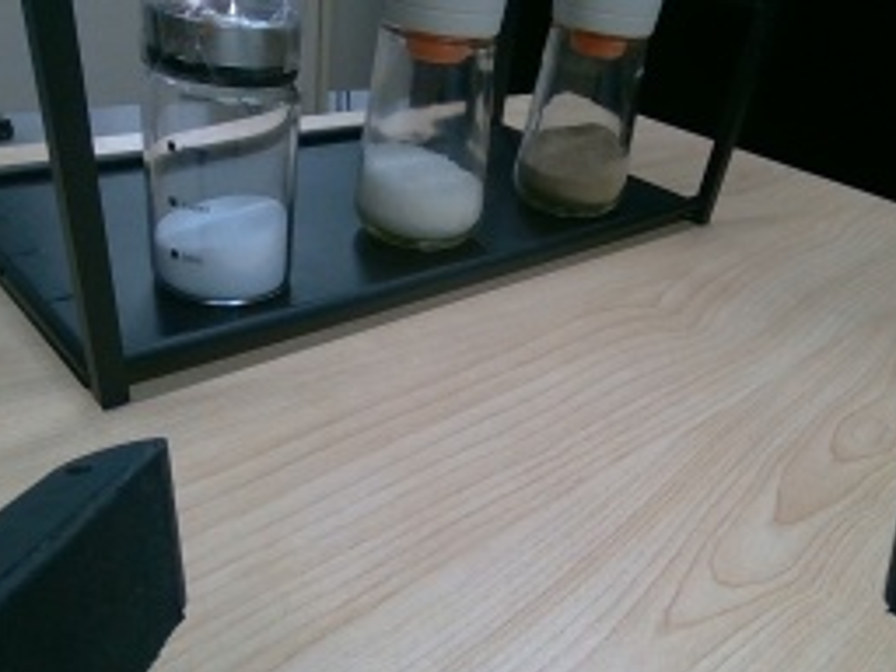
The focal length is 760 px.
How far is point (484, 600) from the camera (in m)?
0.212
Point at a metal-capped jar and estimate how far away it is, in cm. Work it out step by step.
Location: (222, 148)
Opposite edges: (145, 154), (295, 154)
Size in the image = 295 - 145 = 150 px
Real size ≈ 5.6 cm
Depth = focal length · real size / size in the image = 760 · 5.6 / 150 = 28.4 cm
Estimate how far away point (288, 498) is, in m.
0.237
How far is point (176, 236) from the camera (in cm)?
29.5
